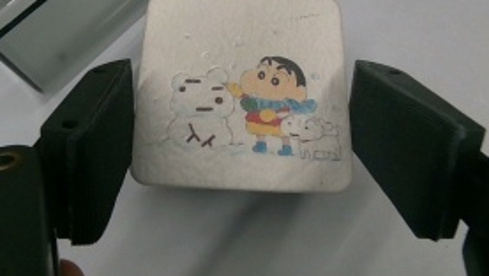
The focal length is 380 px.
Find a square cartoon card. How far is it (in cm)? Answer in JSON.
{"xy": [242, 124], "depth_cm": 9.1}
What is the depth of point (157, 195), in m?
0.12
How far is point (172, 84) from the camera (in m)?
0.10
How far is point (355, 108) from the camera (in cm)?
9.4
